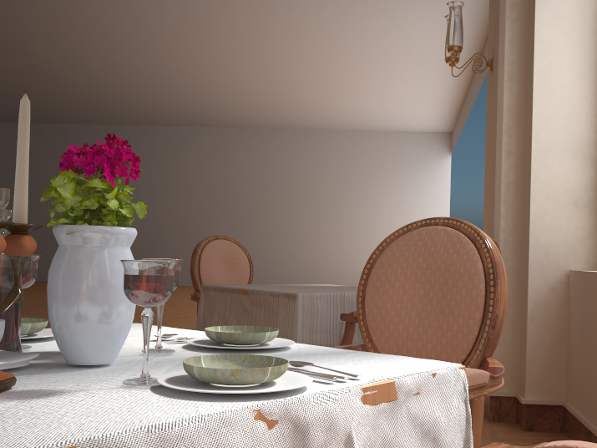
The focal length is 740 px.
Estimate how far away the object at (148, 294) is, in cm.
81.9
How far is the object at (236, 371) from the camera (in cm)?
83.0
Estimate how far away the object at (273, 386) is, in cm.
83.0
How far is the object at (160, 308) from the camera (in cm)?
107.4
